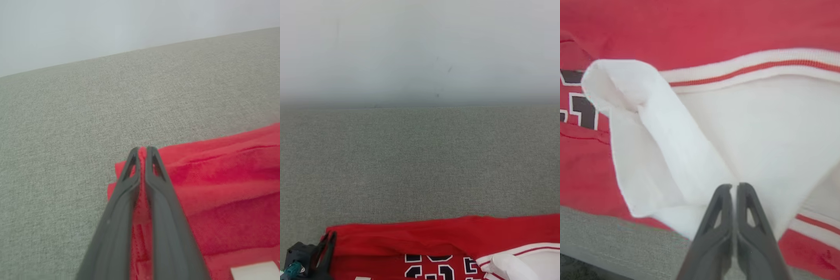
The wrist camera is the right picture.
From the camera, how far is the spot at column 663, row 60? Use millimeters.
192mm
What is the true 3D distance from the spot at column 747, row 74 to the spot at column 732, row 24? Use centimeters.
3.5cm
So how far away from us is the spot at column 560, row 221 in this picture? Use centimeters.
23.1cm
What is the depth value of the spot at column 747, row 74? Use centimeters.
16.3cm
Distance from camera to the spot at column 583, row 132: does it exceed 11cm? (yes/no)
yes
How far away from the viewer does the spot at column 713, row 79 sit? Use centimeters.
17.4cm
